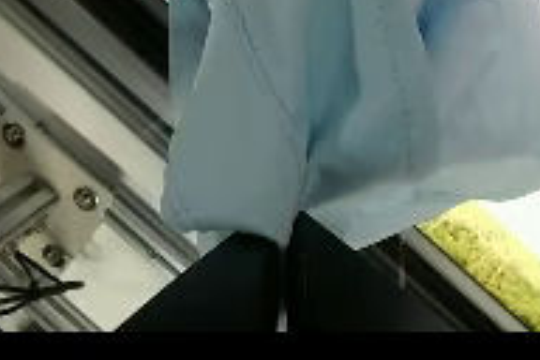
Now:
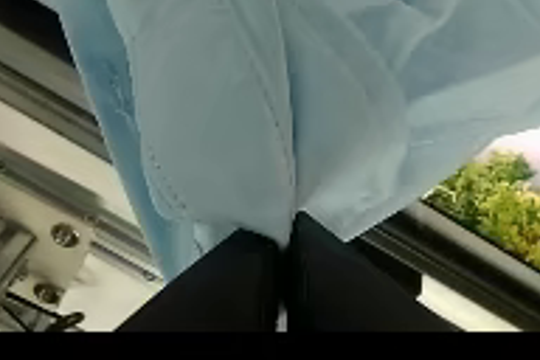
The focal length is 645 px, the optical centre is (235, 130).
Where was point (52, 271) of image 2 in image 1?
[64, 234]
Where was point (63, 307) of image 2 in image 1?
[65, 275]
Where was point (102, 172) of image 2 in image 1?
[131, 147]
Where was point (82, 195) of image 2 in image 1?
[107, 167]
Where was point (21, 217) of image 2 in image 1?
[49, 175]
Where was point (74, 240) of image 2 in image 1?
[93, 204]
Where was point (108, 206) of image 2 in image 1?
[128, 182]
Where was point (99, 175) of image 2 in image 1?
[128, 150]
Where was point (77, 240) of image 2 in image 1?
[95, 205]
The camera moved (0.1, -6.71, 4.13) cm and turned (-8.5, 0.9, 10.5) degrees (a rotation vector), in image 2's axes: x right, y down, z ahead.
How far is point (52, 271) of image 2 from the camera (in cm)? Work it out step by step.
Match in image 1: (64, 234)
Lens distortion: small
Without the rotation = (64, 234) rotated by (8.5, -0.9, -10.5) degrees = (69, 168)
Parallax in y = 168 - 271 = -103 px
Pixels from centre = 168 - 130 = 38 px
Depth = (focal length × move down - pixels from centre × move ahead) / parallax = (645 × (-6.71) - 38 × 4.13) / (-103) = (-4327.95 - 156.94) / (-103) = -4484.89 / (-103) = 43.5 cm
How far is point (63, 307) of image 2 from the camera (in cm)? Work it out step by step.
Match in image 1: (65, 275)
Lens distortion: small
Without the rotation = (65, 275) rotated by (8.5, -0.9, -10.5) degrees = (79, 207)
Parallax in y = 207 - 307 = -100 px
Pixels from centre = 207 - 130 = 77 px
Depth = (focal length × move down - pixels from centre × move ahead) / parallax = (645 × (-6.71) - 77 × 4.13) / (-100) = (-4327.95 - 318.01) / (-100) = -4645.96 / (-100) = 46.5 cm
